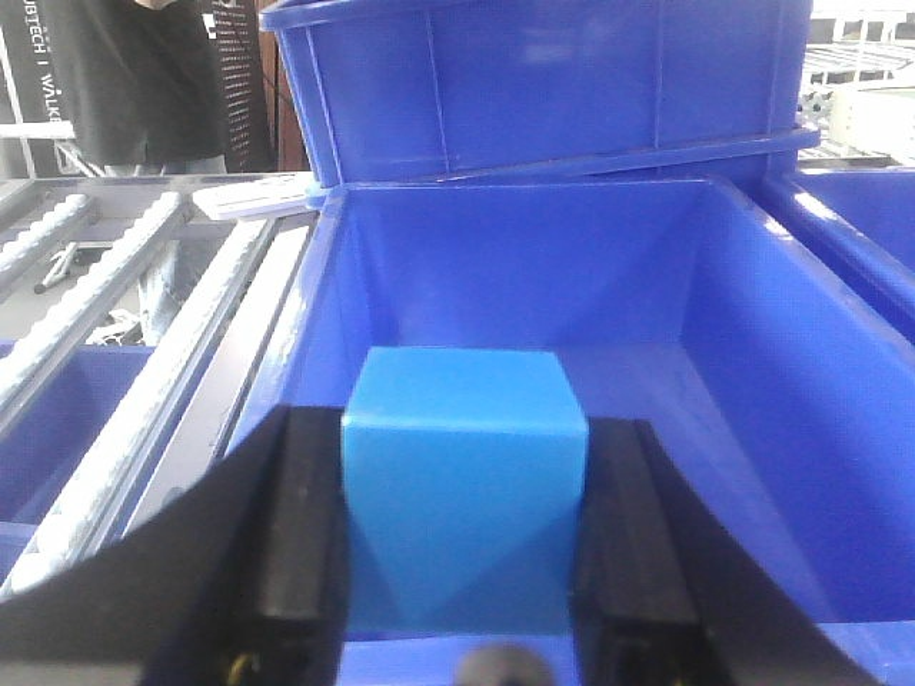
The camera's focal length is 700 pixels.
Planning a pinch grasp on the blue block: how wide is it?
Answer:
The blue block: about 0.033 metres.
